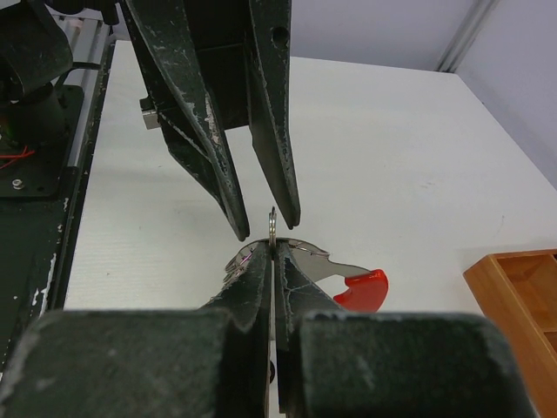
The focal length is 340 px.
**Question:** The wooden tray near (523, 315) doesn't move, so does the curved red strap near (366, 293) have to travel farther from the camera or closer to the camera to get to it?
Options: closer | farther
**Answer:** farther

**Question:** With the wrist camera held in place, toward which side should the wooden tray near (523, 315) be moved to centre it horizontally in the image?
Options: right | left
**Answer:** left

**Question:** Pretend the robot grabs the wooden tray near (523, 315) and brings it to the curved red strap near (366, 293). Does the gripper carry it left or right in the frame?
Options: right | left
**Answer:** left

